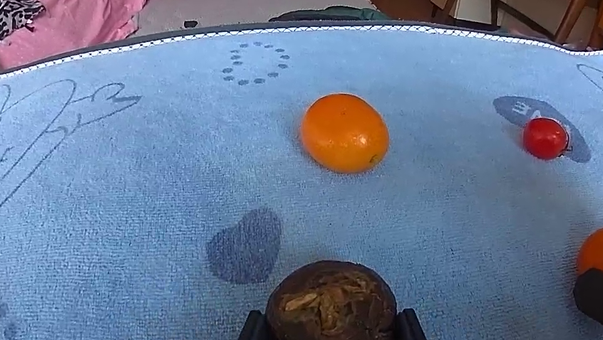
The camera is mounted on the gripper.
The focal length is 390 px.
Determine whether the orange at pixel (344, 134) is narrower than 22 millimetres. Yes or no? no
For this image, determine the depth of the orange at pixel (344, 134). The range from the camera to the orange at pixel (344, 134) is 16.5 centimetres.
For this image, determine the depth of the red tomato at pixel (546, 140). From where the picture was taken, the red tomato at pixel (546, 140) is about 19.5 centimetres away.
